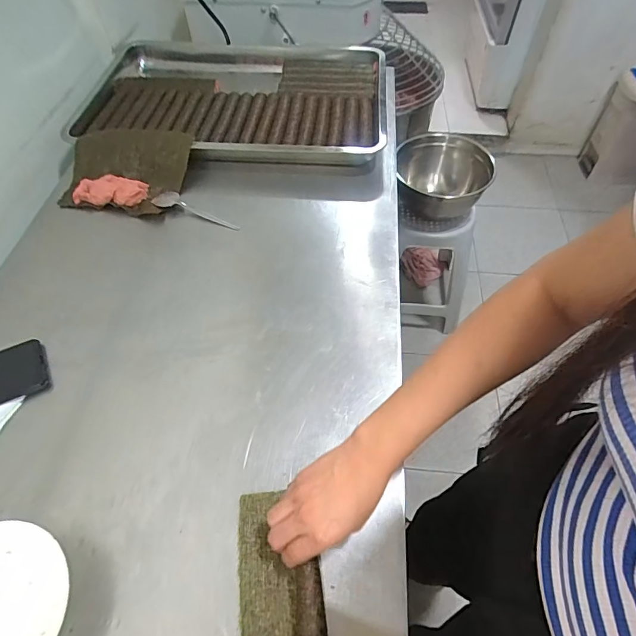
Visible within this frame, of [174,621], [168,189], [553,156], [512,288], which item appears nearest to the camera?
[512,288]

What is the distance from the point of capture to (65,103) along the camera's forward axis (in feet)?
2.689

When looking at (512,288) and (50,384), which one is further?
(50,384)

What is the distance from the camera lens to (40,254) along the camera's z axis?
63.6cm

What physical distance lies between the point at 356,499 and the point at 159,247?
49.3cm

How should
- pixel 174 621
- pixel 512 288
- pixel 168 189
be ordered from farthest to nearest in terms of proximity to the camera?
pixel 168 189 > pixel 174 621 > pixel 512 288

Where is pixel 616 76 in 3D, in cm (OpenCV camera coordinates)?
(120.3, -97.3, 165.0)

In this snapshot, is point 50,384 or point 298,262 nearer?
point 50,384

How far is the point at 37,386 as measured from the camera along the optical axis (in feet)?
1.662

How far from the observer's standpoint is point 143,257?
0.644 metres

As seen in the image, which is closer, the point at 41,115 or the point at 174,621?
the point at 174,621

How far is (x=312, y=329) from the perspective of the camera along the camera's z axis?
56.4 centimetres

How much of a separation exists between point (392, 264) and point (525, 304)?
302 millimetres

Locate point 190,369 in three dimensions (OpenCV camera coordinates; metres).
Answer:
(-0.164, 0.066, 0.526)

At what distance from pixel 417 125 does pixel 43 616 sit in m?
1.351

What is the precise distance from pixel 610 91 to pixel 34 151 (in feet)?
6.804

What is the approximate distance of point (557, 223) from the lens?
5.870 ft

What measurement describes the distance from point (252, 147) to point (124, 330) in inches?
14.67

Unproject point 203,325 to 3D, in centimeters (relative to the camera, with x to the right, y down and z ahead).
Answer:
(-15.8, 1.0, 56.6)

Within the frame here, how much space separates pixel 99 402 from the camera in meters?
0.503

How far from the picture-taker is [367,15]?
1050 mm

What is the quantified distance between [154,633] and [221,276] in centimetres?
42.7

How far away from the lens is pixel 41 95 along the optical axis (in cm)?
79.1
